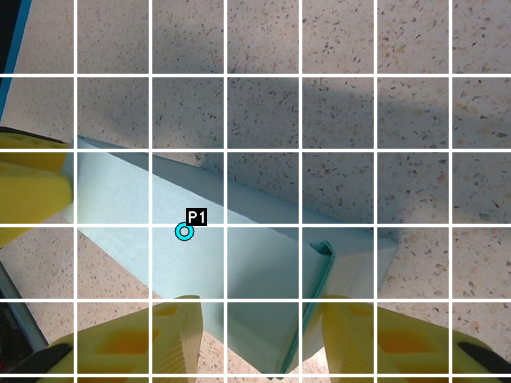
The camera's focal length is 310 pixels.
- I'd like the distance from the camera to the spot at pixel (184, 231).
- 4.4 inches
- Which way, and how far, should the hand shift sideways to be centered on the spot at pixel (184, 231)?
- left 1.1 inches
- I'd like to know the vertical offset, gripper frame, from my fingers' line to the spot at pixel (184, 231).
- up 0.4 inches
